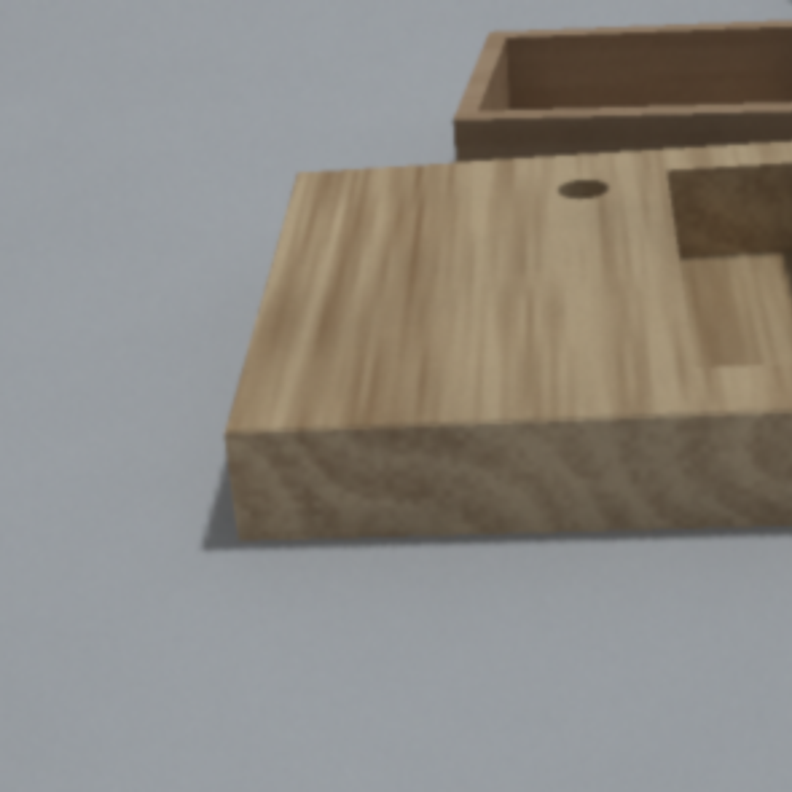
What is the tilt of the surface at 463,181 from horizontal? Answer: 0°
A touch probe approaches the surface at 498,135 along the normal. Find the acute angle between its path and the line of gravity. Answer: 90°
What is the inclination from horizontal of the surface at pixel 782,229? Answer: 90°
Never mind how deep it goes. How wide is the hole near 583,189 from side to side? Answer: 9 mm
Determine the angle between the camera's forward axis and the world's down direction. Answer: 62°
